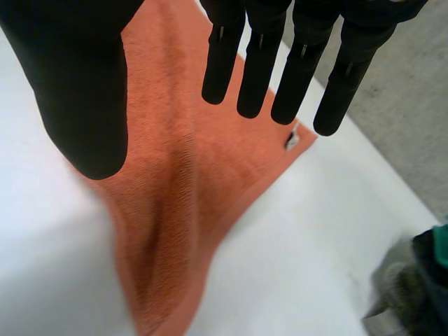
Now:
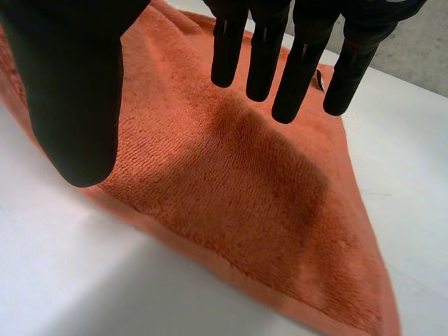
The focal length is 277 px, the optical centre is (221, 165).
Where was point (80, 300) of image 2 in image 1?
out of view
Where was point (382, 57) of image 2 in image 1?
[358, 109]
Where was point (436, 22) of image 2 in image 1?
[409, 99]
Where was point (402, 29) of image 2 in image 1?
[383, 93]
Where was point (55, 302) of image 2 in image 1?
out of view
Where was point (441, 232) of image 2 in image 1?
[255, 245]
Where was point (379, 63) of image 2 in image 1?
[355, 113]
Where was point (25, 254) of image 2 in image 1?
out of view
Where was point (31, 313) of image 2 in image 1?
out of view
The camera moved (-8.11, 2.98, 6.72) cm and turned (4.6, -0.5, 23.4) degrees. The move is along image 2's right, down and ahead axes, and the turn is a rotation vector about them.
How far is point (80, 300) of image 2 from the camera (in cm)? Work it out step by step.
Same point in image 1: out of view, so can't triangulate
Depth ≈ 11.3 cm
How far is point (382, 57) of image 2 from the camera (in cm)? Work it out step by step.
Same point in image 1: (358, 109)
Lens distortion: small
Without the rotation = (358, 109) rotated by (-4.6, 0.5, -23.4) degrees = (330, 82)
Disparity in x = 330 - 382 = -52 px
Pixels from centre = 330 - 221 = 109 px
Depth = (focal length * move right - pixels from centre * move ahead) / disparity = (277 * (-8.11) - 109 * 6.72) / (-52) = (-2246.47 - 732.48) / (-52) = -2978.95 / (-52) = 57.3 cm
